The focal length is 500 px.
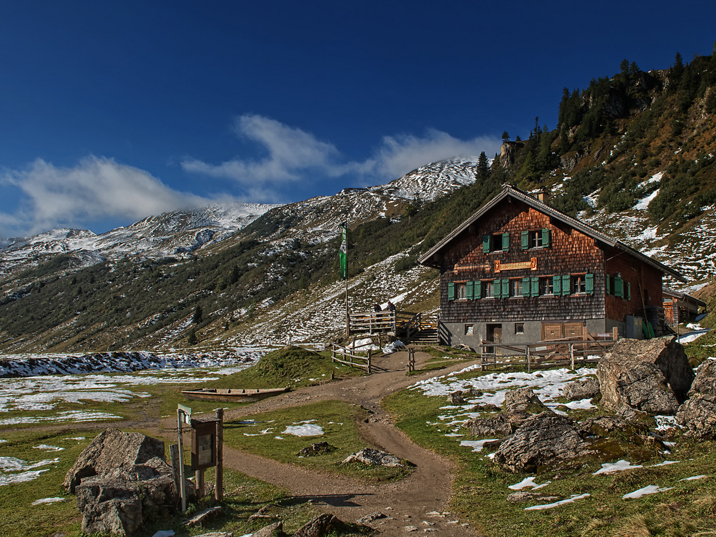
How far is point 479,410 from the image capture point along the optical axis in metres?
19.7

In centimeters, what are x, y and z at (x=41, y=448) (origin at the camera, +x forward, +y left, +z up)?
(1965, 1196, -679)

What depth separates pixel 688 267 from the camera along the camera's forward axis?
63368 millimetres

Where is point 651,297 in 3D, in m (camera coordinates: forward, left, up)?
(45.23, -26.80, -2.62)

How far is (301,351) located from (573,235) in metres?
23.2

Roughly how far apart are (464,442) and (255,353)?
47408 millimetres

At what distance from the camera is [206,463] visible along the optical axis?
12.5 metres

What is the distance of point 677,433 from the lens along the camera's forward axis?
13.3 meters

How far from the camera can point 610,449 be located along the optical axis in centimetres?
1292

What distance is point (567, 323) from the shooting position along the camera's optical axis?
3749 centimetres

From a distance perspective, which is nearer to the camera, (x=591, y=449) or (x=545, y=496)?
(x=545, y=496)

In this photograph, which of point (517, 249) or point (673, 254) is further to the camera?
point (673, 254)

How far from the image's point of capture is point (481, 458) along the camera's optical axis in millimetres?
14638

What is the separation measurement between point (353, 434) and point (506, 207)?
27326 mm

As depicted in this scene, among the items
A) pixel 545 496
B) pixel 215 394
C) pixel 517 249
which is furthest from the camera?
pixel 517 249

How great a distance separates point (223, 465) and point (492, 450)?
8488 millimetres

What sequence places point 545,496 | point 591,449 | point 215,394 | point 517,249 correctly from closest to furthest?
point 545,496
point 591,449
point 215,394
point 517,249

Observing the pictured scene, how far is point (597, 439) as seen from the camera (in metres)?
13.7

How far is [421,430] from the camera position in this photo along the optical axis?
18.8m

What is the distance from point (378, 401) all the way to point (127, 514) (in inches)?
660

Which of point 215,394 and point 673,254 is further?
point 673,254

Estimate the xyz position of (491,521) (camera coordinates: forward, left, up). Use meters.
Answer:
(9.55, -2.52, -4.76)

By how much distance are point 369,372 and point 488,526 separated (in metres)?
25.6
